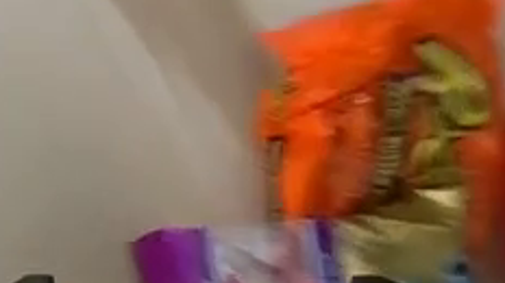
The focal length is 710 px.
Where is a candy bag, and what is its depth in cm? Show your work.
Location: (384, 127)
Edge pixels: (260, 111), (503, 111)
Size in the image = 503 - 260 = 243 px
True size: about 5.0 cm
Depth = focal length * true size / size in the image = 710 * 5.0 / 243 = 14.6 cm
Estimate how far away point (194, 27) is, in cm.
15.1
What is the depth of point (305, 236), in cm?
13.5
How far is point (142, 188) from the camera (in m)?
0.15
